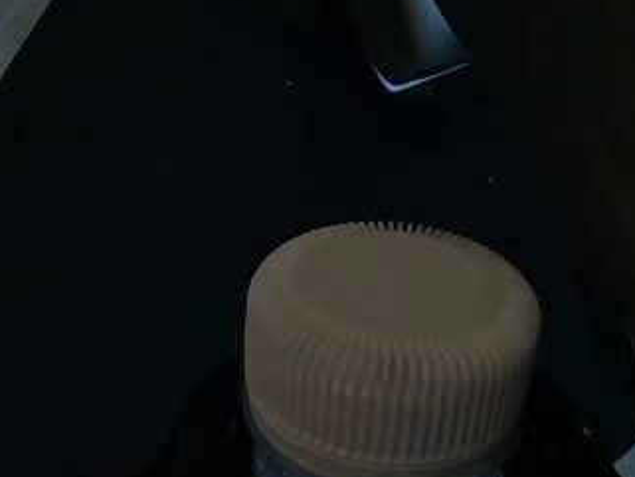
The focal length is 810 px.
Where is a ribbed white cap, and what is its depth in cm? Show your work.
Position in the image: (390, 335)
Opposite edges: (246, 340), (529, 374)
Apparent span = sqrt((529 - 246)**2 + (374 - 340)**2) = 285 px
True span ~ 2.6 cm
Distance = focal length * true span / apparent span = 810 * 2.6 / 285 = 7.4 cm
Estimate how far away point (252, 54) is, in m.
0.390
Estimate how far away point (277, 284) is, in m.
0.077
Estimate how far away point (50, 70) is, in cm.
39.4
